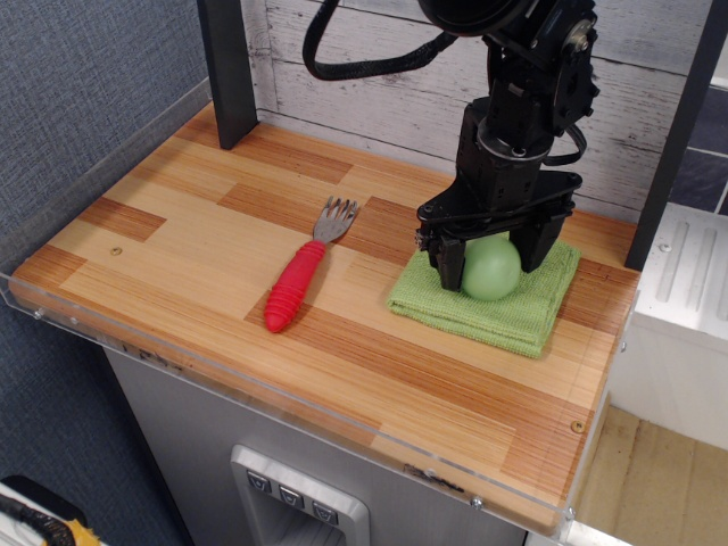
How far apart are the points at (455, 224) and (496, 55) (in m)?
0.100
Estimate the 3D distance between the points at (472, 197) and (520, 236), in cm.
6.9
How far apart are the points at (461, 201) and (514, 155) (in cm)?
5.1
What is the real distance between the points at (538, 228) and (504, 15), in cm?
19.9
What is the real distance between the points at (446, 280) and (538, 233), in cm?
6.4
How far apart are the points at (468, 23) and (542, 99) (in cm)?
9.2
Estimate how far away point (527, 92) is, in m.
0.333
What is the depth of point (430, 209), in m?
0.393
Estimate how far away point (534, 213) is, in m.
0.417
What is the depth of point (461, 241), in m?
0.399
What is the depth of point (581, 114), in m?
0.355
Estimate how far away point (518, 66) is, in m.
0.347
